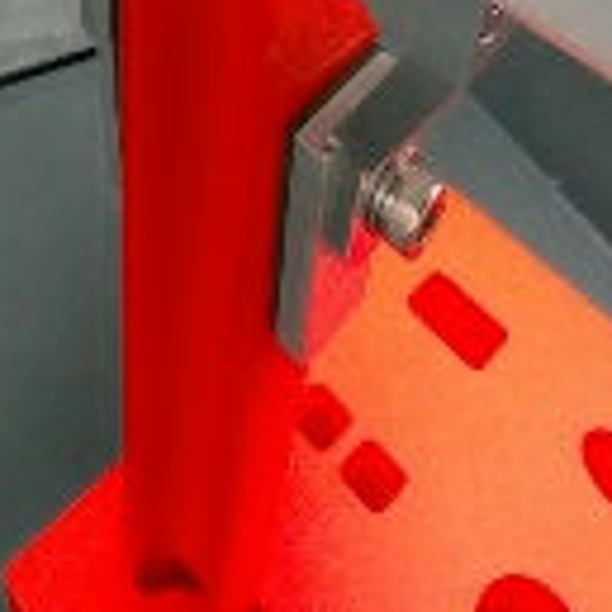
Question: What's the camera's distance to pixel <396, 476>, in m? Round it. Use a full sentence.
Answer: In this image, the depth of pixel <396, 476> is roughly 0.27 m.

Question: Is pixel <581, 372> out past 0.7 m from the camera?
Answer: Nope

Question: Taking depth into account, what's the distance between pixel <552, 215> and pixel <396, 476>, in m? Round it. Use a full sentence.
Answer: Pixel <552, 215> and pixel <396, 476> sit about 0.21 m from each other.

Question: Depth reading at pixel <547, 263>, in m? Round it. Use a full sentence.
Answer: Pixel <547, 263> is at a depth of 0.41 m.

